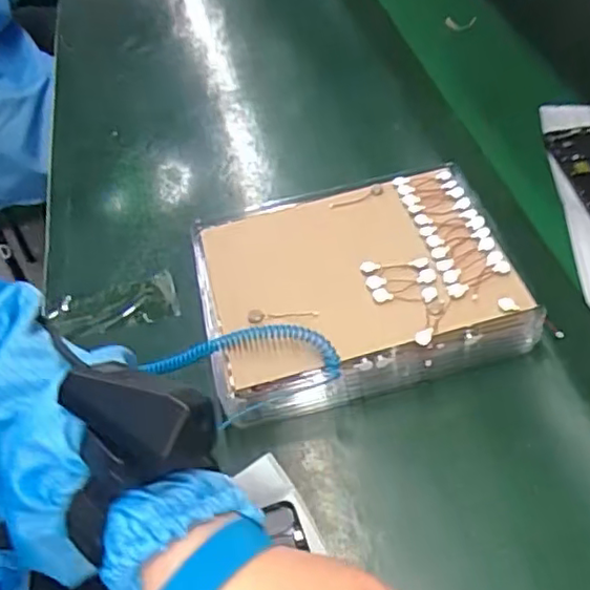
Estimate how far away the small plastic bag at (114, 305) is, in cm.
50.9
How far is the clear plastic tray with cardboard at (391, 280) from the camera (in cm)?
47.5
